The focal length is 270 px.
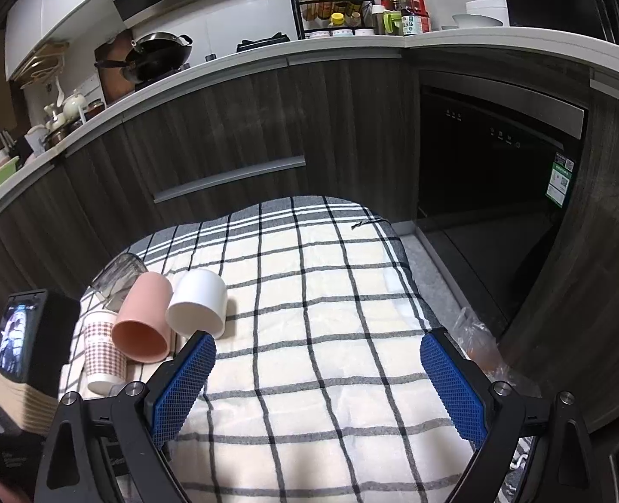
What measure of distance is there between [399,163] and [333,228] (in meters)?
0.619

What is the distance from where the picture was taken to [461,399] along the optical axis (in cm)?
6.7

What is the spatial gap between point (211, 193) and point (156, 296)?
69.2cm

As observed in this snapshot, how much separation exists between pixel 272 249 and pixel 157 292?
7.07 inches

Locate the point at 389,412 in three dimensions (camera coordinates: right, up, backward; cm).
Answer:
(6.7, -13.8, -19.0)

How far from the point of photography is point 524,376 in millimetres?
436

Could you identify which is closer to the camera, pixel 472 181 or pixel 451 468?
pixel 451 468

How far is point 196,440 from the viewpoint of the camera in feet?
0.613

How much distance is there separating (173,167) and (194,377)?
0.918 m

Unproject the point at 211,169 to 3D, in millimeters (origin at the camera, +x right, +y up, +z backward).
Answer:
(-340, 285, -844)

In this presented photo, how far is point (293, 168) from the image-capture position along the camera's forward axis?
2.871 ft

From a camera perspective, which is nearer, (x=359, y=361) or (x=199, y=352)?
(x=199, y=352)

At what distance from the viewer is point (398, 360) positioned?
228 millimetres

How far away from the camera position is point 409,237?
1.081 meters

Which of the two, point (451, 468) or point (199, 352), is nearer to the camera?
point (199, 352)

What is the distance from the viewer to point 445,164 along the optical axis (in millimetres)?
687

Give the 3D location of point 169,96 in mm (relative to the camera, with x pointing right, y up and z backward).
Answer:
(-451, 495, -655)

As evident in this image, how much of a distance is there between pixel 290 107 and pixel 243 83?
167 millimetres

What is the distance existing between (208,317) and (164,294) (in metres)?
0.087

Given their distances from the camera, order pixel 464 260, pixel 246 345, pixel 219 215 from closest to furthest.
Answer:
pixel 246 345, pixel 464 260, pixel 219 215

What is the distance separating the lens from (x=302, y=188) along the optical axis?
36.50 inches

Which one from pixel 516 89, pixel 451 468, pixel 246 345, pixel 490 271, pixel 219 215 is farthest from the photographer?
pixel 219 215

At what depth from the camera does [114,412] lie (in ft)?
0.171
